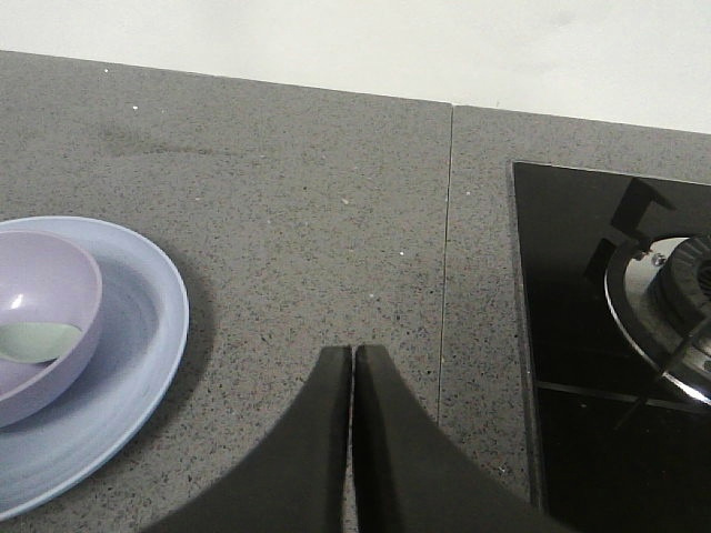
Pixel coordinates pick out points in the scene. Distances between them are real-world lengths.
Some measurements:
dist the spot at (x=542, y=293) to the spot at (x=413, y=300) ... 0.100 m
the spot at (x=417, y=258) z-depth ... 0.447 m
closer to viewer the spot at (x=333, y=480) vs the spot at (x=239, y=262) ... The spot at (x=333, y=480)
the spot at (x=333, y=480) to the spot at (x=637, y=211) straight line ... 0.438 m
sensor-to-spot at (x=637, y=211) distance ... 0.440 m
